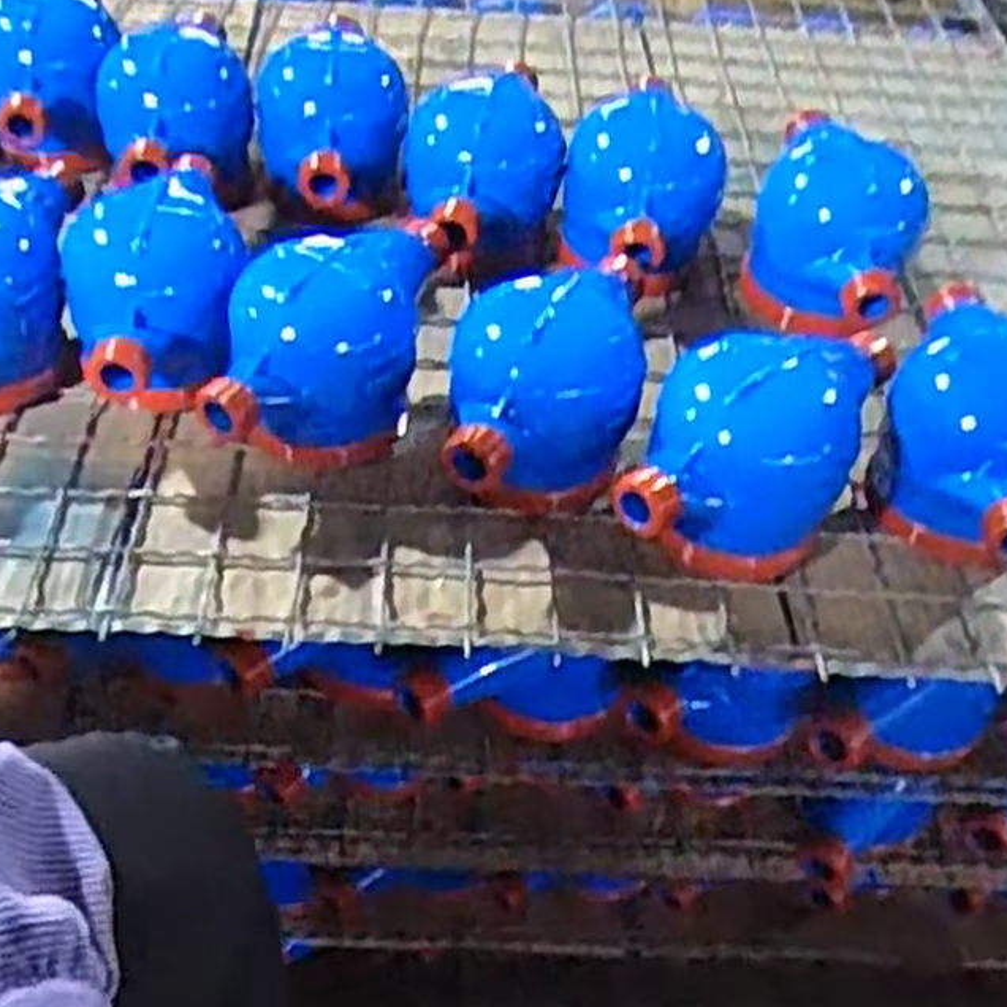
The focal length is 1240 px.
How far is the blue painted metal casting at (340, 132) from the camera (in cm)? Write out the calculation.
Edge pixels: (337, 16), (337, 221)
Physical size ≈ 12.1 cm
Size in the image = 221 − 16 = 205 px
Depth = focal length × physical size / size in the image = 1240 × 12.1 / 205 = 73.2 cm
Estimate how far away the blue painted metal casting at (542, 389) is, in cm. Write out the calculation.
Edge pixels: (545, 271), (545, 513)
Physical size ≈ 10.7 cm
Size in the image = 513 − 271 = 242 px
Depth = focal length × physical size / size in the image = 1240 × 10.7 / 242 = 54.8 cm
